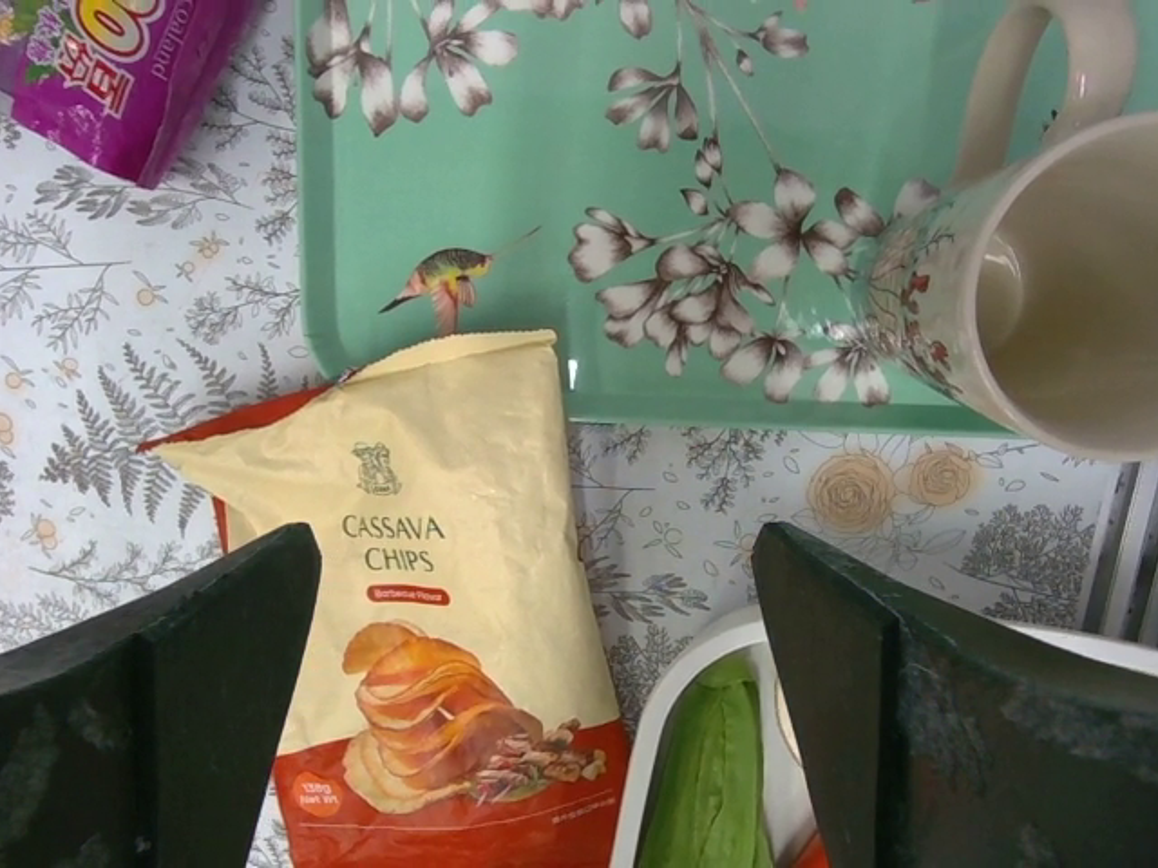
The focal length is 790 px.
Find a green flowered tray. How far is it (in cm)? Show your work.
Position in the image: (704, 136)
Endpoints: (301, 217), (885, 217)
Apparent span = 885 - 301 = 584 px
Physical span ≈ 26.1 cm
Depth = focal length × physical span / apparent span = 790 × 26.1 / 584 = 35.3 cm
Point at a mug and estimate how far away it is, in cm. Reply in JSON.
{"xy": [1077, 293], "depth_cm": 29.3}
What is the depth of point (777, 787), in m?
0.381
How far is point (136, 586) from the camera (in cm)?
41.4
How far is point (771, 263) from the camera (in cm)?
34.7
